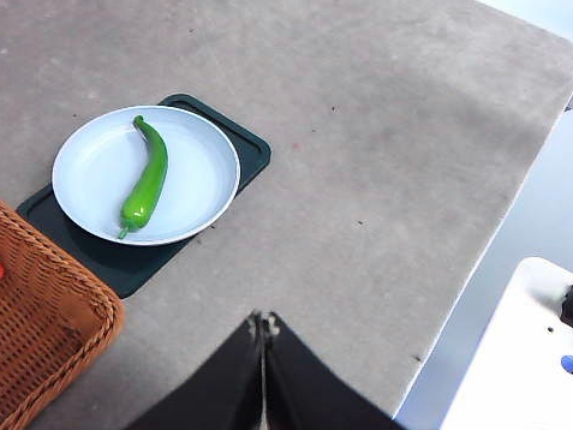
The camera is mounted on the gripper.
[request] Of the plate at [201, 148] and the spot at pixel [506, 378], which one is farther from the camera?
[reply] The plate at [201, 148], I'd say.
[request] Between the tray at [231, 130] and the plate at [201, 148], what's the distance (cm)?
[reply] 4.8 centimetres
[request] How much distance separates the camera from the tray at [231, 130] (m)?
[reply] It's roughly 0.670 metres from the lens.
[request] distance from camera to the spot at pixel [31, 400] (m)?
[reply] Approximately 0.401 metres.
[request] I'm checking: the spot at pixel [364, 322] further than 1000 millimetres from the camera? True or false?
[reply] false
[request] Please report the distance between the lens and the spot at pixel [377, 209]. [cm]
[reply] Looks like 62.8 centimetres.
